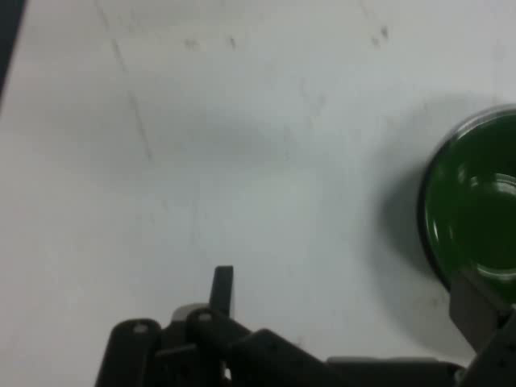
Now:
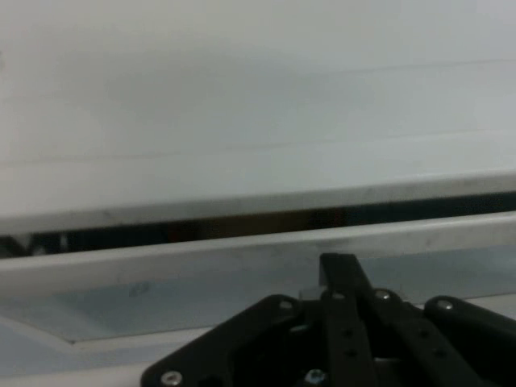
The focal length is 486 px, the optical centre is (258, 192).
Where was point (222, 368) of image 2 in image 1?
on the gripper
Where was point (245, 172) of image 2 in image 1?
out of view
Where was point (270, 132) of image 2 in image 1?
out of view
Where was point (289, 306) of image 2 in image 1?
moved
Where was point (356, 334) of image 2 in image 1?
on the gripper
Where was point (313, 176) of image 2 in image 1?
out of view
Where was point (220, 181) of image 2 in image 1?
out of view
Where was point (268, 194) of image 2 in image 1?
out of view
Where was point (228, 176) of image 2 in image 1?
out of view
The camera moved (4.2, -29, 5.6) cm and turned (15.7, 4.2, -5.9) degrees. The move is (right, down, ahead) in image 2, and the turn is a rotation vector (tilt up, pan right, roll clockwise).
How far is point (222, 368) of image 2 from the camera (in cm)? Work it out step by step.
In image 1: it moves with the camera, so can't triangulate
Depth by eye ≈ 10.5 cm
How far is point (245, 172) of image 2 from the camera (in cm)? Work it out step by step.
In image 1: out of view, so can't triangulate
Depth by eye ≈ 18.3 cm
